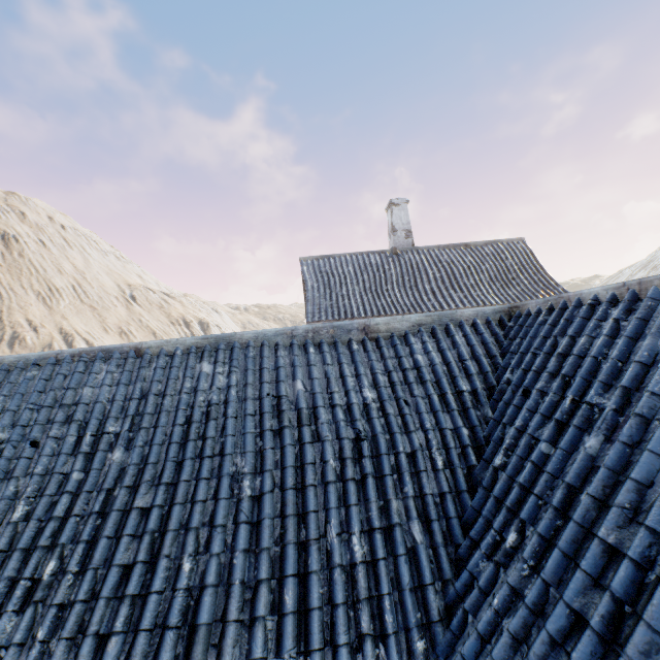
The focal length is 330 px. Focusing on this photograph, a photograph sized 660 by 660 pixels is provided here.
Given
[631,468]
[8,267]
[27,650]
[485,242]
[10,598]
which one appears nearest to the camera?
[631,468]

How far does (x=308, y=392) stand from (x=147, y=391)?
1.88 m

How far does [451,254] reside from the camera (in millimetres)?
14562

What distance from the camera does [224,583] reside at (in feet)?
8.91

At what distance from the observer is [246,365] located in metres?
3.99

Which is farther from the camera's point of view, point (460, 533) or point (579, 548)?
point (460, 533)

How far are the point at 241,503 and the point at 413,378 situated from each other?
221cm

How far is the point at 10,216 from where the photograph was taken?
6669 cm

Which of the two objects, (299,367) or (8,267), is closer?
(299,367)

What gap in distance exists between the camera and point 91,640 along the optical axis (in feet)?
7.97

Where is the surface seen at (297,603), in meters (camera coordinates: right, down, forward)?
(-0.25, 2.14, 2.58)

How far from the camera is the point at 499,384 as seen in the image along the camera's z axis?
3.76m

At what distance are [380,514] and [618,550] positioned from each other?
1.70 meters

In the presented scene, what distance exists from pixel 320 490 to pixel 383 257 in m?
12.5

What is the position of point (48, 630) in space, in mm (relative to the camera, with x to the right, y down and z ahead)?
(-2116, 2263, 2484)

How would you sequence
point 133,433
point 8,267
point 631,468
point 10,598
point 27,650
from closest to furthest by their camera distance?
point 631,468 → point 27,650 → point 10,598 → point 133,433 → point 8,267

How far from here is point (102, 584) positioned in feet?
8.91

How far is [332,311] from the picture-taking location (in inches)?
479

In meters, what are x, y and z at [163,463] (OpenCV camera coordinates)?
(-1.69, 1.36, 3.35)

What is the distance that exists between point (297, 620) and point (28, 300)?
68065 mm

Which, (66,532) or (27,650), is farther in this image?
(66,532)

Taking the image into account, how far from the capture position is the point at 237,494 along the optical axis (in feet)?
10.3

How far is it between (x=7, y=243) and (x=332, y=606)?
8256 cm
